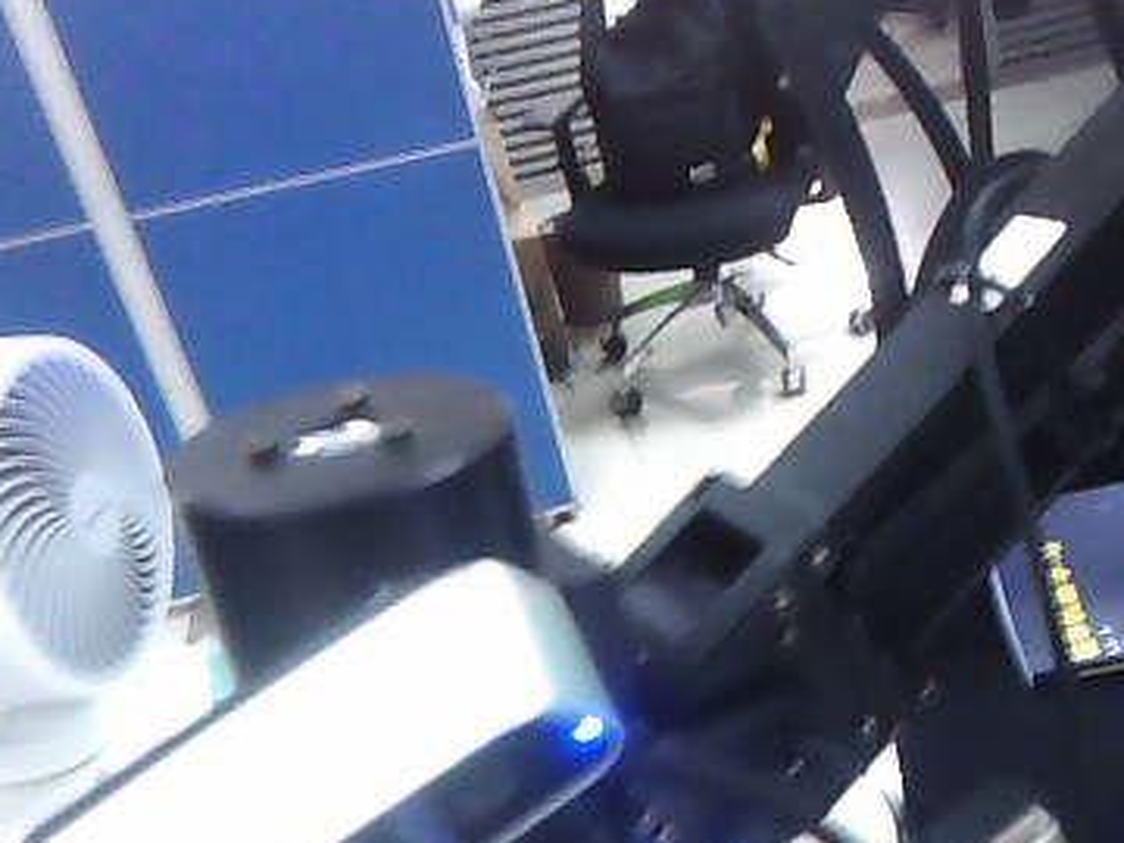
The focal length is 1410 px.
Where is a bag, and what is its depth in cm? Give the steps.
Pixel: (672, 76)
Endpoints: (584, 95), (756, 63)
Span in the image = √((756 − 584)² + (95 − 63)²) = 175 px
True span ≈ 32.3 cm
Depth = focal length × true span / span in the image = 1410 × 32.3 / 175 = 260.2 cm
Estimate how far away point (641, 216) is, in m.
2.668
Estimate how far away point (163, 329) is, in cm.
188.9
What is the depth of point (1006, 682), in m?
1.185
